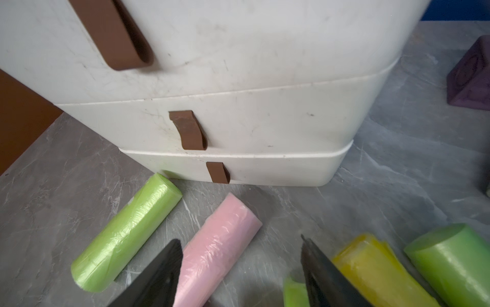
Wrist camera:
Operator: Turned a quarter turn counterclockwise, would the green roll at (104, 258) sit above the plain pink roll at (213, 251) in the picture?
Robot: no
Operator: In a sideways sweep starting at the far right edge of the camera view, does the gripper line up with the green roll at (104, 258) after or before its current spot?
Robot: after
